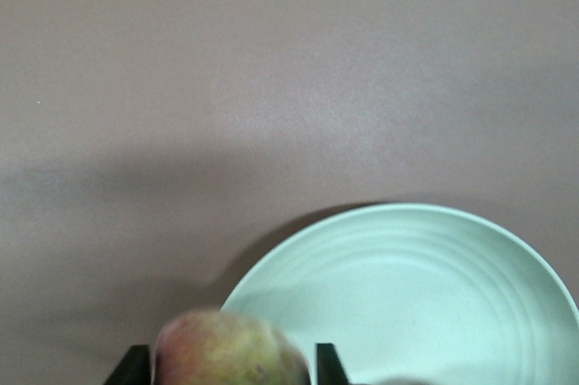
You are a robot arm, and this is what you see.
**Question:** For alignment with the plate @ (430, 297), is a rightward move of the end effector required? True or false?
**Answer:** true

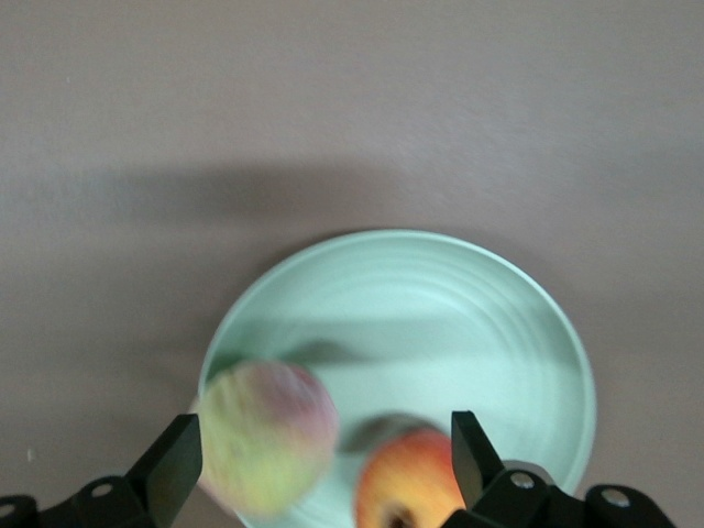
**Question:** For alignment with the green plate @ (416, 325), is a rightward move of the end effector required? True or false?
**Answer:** true

